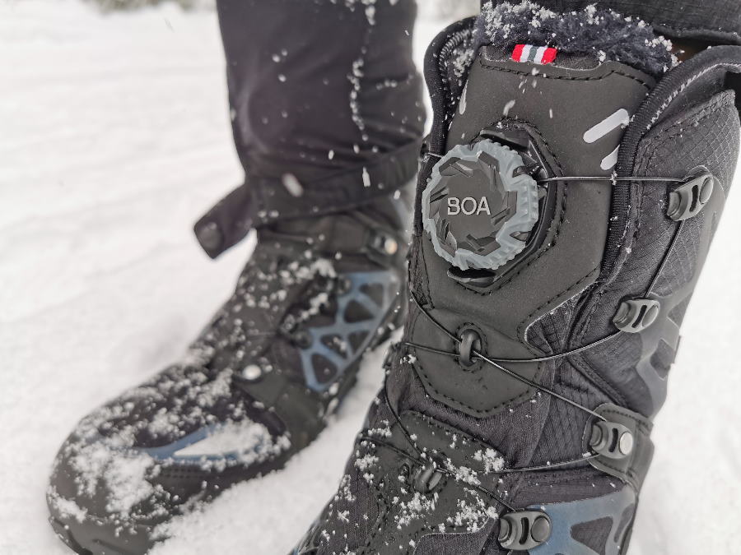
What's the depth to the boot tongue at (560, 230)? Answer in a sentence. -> From where the picture was taken, the boot tongue at (560, 230) is about 27.0 cm away.
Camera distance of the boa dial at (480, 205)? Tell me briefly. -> The depth at the boa dial at (480, 205) is 27.0 cm.
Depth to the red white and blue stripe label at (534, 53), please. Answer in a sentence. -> The red white and blue stripe label at (534, 53) is at a depth of 27.1 cm.
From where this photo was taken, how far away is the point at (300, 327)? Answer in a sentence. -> The distance between the lens and the point at (300, 327) is 38.0 cm.
